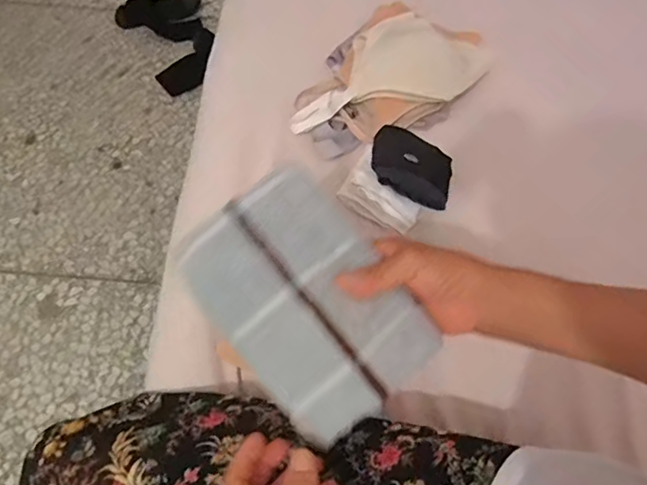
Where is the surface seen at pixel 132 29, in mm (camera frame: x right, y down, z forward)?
(-551, -613, 1479)

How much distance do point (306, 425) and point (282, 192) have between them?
0.18 meters

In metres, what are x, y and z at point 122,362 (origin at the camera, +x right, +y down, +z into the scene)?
(-0.389, 0.232, 0.986)

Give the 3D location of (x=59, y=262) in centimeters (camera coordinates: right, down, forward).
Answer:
(-56.3, 4.3, 107.7)

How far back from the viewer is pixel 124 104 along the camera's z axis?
1340 mm

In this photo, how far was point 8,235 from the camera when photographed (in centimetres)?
109.4

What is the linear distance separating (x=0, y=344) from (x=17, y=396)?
11.5cm

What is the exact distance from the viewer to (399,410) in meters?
0.55

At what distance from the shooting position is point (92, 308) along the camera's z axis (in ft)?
3.40

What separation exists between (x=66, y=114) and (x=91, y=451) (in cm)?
111.8

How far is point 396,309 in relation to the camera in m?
0.40

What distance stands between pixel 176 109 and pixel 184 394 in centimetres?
100.3

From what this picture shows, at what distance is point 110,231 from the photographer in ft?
3.70

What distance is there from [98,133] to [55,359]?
1.922 ft

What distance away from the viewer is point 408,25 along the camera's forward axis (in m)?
0.75

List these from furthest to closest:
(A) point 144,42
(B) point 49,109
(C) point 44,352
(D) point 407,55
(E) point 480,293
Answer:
(A) point 144,42 → (B) point 49,109 → (C) point 44,352 → (D) point 407,55 → (E) point 480,293

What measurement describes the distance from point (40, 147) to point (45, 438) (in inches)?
39.51

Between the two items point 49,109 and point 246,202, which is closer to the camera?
point 246,202

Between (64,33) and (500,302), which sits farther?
(64,33)

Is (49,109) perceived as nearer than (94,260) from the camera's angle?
No

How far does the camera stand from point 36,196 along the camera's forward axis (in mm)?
1163

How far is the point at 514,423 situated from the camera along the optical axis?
554 mm

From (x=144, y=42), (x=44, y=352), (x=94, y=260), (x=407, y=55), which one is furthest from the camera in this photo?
(x=144, y=42)
